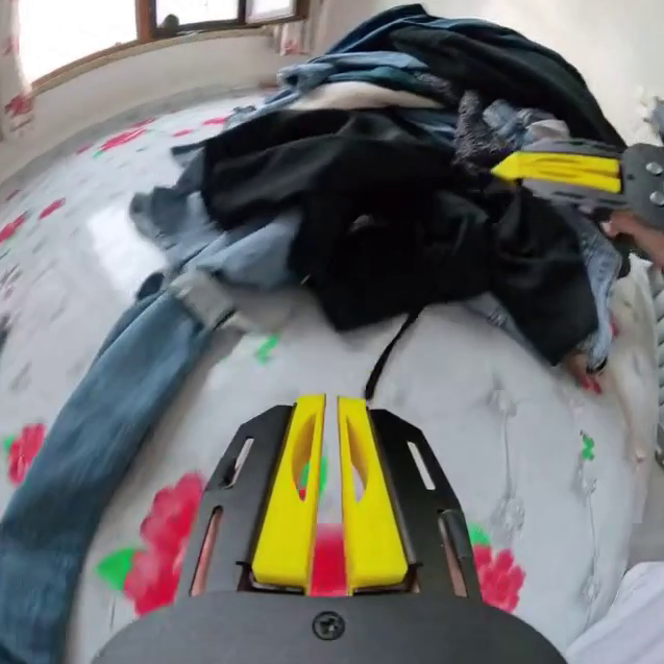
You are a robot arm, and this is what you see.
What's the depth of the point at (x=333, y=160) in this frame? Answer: About 29.4 cm.
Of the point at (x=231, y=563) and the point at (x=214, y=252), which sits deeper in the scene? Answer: The point at (x=214, y=252).
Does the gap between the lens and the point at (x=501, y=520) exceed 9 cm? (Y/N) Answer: Y.
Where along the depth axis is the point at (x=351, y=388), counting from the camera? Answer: About 28.9 cm.
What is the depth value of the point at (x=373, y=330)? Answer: About 33.4 cm.
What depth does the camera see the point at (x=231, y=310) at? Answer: About 33.1 cm.
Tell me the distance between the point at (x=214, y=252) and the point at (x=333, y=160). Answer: About 17.7 cm.
